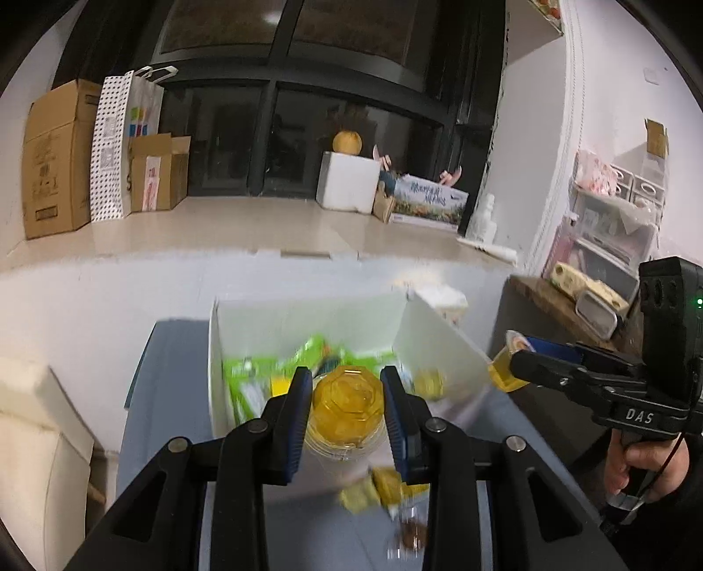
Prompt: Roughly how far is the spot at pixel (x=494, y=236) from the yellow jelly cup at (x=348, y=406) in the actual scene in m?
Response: About 0.860 meters, straight-line.

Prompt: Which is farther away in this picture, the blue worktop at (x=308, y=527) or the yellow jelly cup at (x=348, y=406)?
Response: The blue worktop, I'd say.

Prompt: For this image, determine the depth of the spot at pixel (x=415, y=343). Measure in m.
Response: Somewhere near 0.402 meters.

